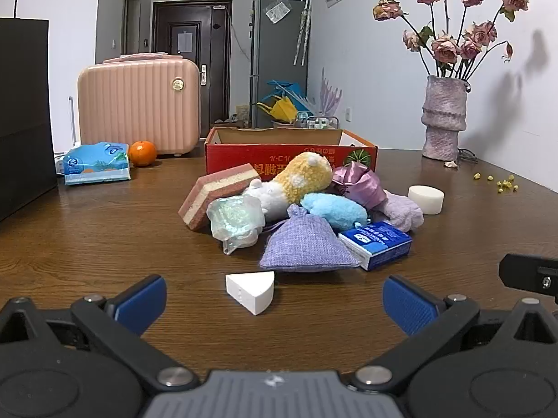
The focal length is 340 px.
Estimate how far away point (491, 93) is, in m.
0.91
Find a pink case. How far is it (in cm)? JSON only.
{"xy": [133, 100], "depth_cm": 73.4}
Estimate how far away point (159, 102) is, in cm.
74.9
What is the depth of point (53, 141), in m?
2.66
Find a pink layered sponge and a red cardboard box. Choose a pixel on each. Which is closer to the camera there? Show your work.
Pink layered sponge: pixel (229, 183), depth ≈ 42.2 cm
Red cardboard box: pixel (267, 150), depth ≈ 61.9 cm
Depths: 42.2 < 61.9
Answer: pink layered sponge
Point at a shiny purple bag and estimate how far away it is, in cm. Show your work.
Position in the image: (352, 180)
Edge pixels: (352, 199), (369, 168)
Apparent size = √((369 − 352)² + (199 − 168)²) = 35 px
Real size ≈ 4.7 cm
Distance from the camera = focal length × real size / apparent size = 340 × 4.7 / 35 = 45.7 cm
